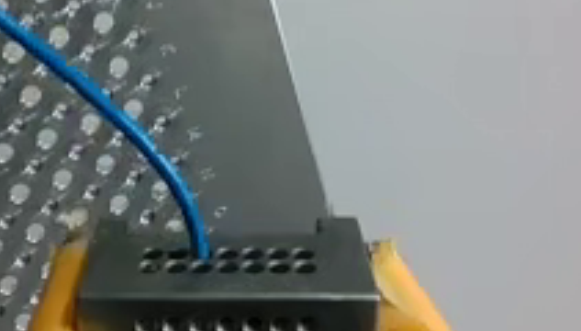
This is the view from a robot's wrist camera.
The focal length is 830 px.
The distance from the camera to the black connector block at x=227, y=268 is 11.9 cm.
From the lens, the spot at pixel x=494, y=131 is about 41.1 cm away.
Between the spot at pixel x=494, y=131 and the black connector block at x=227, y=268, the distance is 31.3 cm.
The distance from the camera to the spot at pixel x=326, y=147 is 39.2 cm.
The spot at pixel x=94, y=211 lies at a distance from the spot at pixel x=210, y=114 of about 6.8 cm.
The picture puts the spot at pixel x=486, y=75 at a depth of 40.5 cm.
